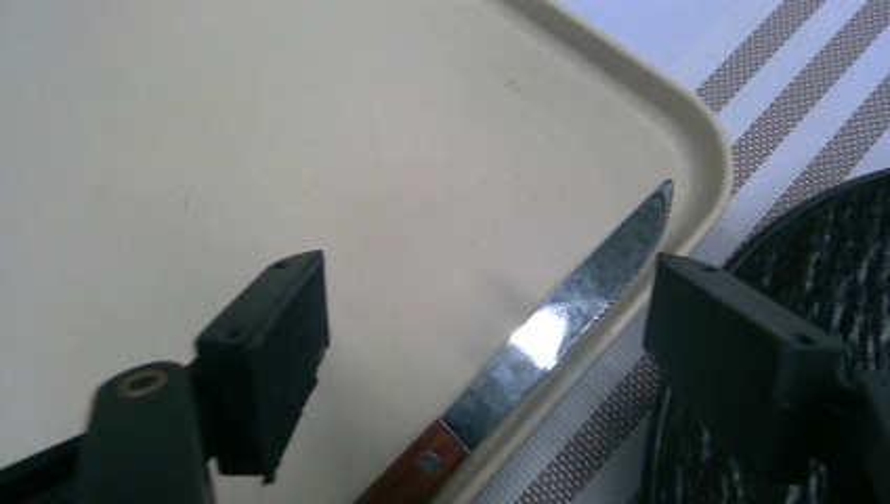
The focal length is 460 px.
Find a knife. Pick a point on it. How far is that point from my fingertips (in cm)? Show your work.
Where the fingertips would meet: pixel (480, 278), depth: about 11.2 cm
Knife: pixel (588, 290), depth: about 14.3 cm
Forward = object depth - fingertip depth = 14.3 - 11.2 = 3.1 cm
Right of the fingertips: about 3.6 cm
Down from the fingertips: about 0.6 cm
Straight-line distance = sqrt(forward^2 + right^2 + down^2) = sqrt(3.1^2 + 3.6^2 + 0.6^2) = 4.8 cm
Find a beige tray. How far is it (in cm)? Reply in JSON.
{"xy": [425, 139], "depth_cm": 16.5}
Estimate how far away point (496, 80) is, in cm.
17.0
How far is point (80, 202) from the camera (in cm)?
16.8
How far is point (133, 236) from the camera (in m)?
0.162
